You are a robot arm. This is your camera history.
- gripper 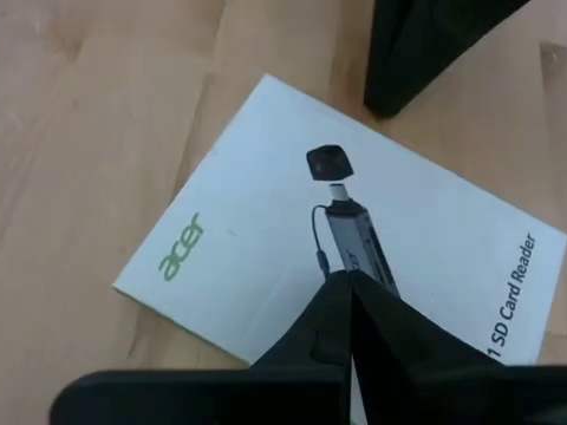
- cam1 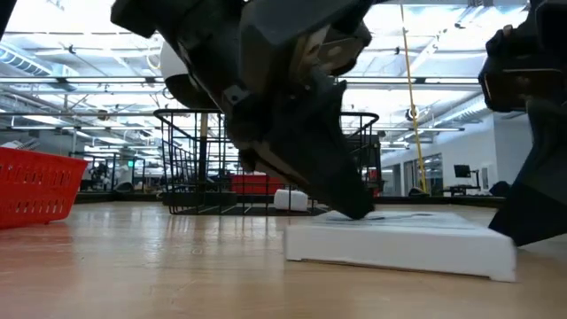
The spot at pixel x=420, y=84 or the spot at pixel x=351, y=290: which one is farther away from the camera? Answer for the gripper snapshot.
The spot at pixel x=420, y=84.
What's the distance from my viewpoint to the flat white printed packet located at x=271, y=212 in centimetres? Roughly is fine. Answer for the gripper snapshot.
12 centimetres.
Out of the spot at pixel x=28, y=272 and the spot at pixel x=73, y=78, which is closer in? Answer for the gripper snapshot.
The spot at pixel x=28, y=272.
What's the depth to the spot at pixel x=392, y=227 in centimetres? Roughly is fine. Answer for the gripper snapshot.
12 centimetres.
